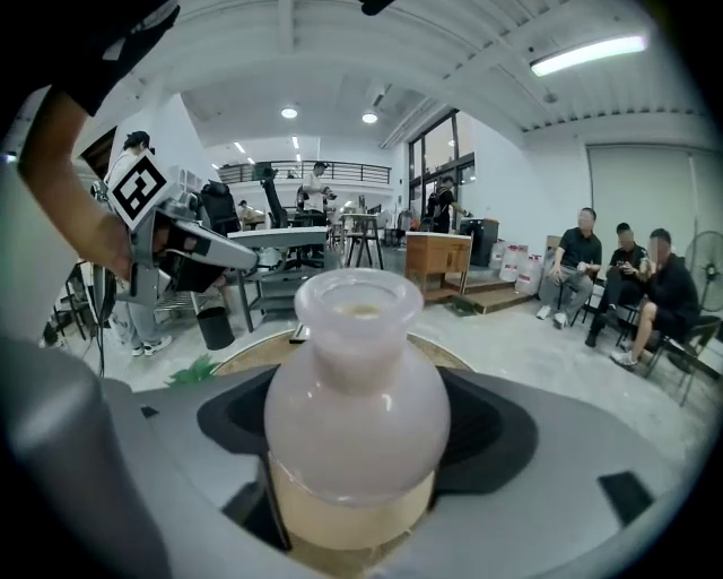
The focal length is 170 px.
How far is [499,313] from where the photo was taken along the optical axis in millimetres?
1543

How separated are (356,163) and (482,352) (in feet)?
26.326

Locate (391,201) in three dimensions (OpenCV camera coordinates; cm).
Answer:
(129.4, -380.0, 714.6)

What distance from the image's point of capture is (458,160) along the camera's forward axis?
145.20 inches

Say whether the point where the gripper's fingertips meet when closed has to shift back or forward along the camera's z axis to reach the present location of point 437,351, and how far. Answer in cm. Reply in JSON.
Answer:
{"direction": "forward", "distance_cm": 29.9}

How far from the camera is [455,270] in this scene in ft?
5.360

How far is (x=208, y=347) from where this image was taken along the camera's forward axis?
990mm

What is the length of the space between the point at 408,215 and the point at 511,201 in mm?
3871

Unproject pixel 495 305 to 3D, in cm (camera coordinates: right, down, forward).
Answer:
(144.4, 21.5, 157.2)

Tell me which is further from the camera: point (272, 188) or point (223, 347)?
point (272, 188)

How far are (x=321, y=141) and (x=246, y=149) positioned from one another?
3.323 meters

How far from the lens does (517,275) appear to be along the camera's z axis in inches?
75.97

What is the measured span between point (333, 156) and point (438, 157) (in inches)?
168.75

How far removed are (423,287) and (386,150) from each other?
779.9 cm

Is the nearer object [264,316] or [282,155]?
[264,316]

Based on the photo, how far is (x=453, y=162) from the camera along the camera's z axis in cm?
384.5

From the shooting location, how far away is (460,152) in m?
3.628

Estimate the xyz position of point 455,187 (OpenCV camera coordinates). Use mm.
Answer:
(2622, -2790, 4046)

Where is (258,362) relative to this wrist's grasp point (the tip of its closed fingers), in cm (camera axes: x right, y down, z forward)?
(-24.9, 13.4, 25.1)

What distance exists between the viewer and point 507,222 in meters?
2.580

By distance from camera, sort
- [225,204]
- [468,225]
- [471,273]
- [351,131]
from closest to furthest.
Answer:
[225,204] < [471,273] < [468,225] < [351,131]

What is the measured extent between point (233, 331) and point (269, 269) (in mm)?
867

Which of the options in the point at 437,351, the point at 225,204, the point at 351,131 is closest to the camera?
the point at 437,351

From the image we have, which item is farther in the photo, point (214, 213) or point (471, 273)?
point (471, 273)

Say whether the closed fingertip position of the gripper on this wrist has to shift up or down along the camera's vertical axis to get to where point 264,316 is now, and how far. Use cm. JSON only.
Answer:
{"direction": "down", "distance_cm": 23.6}

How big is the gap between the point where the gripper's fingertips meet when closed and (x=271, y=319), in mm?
1612

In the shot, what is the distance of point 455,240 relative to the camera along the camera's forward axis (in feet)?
5.042
